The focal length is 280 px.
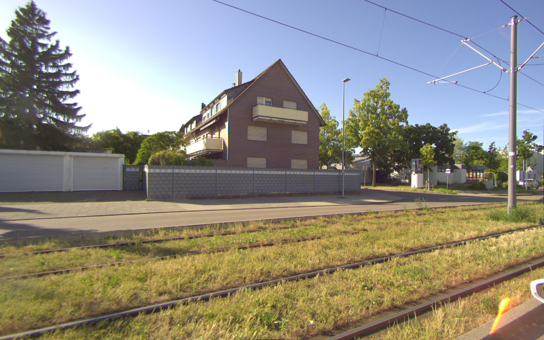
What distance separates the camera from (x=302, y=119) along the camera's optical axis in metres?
26.4

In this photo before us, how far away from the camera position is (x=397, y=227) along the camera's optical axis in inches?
309

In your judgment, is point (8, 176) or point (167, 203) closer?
point (167, 203)

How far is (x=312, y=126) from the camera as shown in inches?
1118

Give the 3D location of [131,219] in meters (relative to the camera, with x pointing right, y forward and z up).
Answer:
(-4.77, 9.33, -1.51)

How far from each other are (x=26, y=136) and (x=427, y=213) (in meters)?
35.2

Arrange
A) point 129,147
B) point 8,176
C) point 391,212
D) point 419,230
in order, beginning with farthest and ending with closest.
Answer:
point 129,147, point 8,176, point 391,212, point 419,230

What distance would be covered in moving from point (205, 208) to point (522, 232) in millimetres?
10846

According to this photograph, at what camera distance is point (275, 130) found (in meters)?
26.4

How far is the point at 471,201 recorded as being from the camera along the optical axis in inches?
675

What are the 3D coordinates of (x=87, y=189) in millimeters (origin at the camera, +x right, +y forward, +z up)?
(-11403, 17080, -1053)

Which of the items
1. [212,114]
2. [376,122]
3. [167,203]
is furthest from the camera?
[376,122]

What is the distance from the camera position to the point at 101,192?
16.5 metres

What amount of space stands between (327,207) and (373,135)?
25573 millimetres

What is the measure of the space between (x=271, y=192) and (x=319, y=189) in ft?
13.6

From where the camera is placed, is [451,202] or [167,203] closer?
[167,203]

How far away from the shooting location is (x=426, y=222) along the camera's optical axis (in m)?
8.96

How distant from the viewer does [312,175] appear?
20.8 m

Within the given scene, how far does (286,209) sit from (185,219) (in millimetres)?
4806

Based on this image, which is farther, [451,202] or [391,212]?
[451,202]

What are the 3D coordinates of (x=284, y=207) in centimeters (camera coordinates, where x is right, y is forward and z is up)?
(49, 1314, -162)

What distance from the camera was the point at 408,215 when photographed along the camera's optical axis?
10502 mm

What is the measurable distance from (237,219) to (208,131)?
70.9 ft
